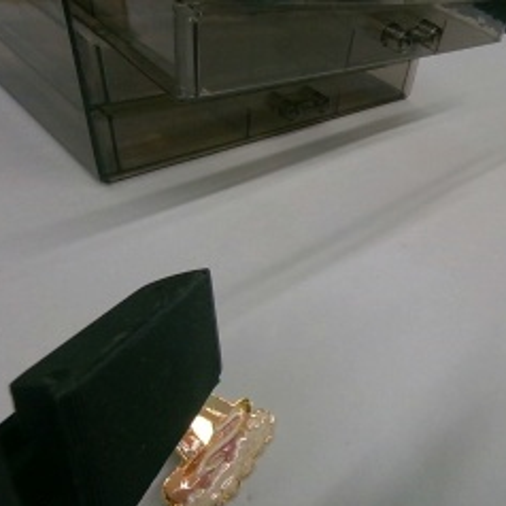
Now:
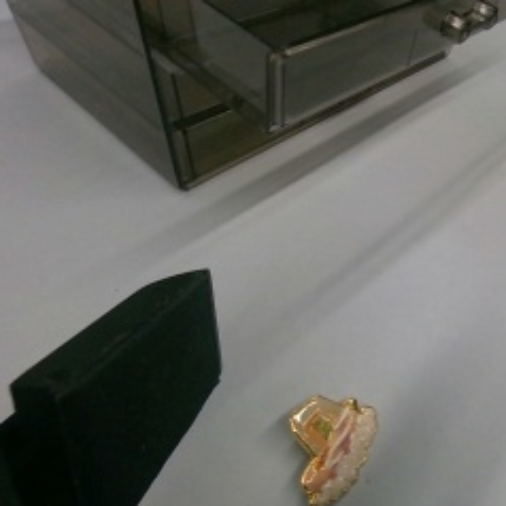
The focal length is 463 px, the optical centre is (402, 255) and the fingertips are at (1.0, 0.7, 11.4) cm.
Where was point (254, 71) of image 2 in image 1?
[165, 32]
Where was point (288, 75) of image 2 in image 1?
[201, 37]
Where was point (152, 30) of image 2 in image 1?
[77, 4]
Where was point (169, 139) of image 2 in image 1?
[90, 123]
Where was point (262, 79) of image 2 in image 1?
[171, 37]
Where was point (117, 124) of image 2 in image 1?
[46, 115]
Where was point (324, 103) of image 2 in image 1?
[248, 84]
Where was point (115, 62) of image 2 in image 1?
[42, 41]
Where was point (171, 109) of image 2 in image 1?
[94, 90]
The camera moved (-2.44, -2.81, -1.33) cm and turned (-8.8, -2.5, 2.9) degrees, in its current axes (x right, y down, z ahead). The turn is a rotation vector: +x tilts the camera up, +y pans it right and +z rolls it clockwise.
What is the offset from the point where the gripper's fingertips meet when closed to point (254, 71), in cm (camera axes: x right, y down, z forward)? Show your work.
Match in image 1: (165, 32)
Lens distortion: small
Corrected for the turn = (165, 32) rotated by (8.8, 2.5, -2.9) degrees = (157, -44)
Disparity in y = -44 - 71 = -115 px
Pixels from centre = -44 - 255 = -299 px
Depth = (focal length * move down - pixels from centre * move ahead) / disparity = (463 * (-2.81) - (-299) * (-1.33)) / (-115) = (-1301.03 - 397.67) / (-115) = -1698.7 / (-115) = 14.8 cm
Right of the camera = (x - centre x) * depth / focal length = (254 - 402) * 14.8 / 463 = -4.7 cm
Down from the camera = (y - centre y) * depth / focal length = (71 - 255) * 14.8 / 463 = -5.9 cm
Offset = (right, down, depth) - fingertips = (-4.7, -5.9, 14.8) - (1.0, 0.7, 11.4) = (-5.7, -6.6, 3.4) cm
If I closed now, would that point be between the fingertips? no
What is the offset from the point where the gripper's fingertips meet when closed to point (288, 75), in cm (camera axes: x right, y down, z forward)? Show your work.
Match in image 1: (201, 37)
Lens distortion: small
Corrected for the turn = (201, 37) rotated by (8.8, 2.5, -2.9) degrees = (195, -41)
Disparity in y = -41 - 75 = -116 px
Pixels from centre = -41 - 255 = -296 px
Depth = (focal length * move down - pixels from centre * move ahead) / disparity = (463 * (-2.81) - (-296) * (-1.33)) / (-116) = (-1301.03 - 393.68) / (-116) = -1694.71 / (-116) = 14.6 cm
Right of the camera = (x - centre x) * depth / focal length = (288 - 402) * 14.6 / 463 = -3.6 cm
Down from the camera = (y - centre y) * depth / focal length = (75 - 255) * 14.6 / 463 = -5.7 cm
Offset = (right, down, depth) - fingertips = (-3.6, -5.7, 14.6) - (1.0, 0.7, 11.4) = (-4.6, -6.4, 3.2) cm
If I closed now, would that point be between the fingertips? no
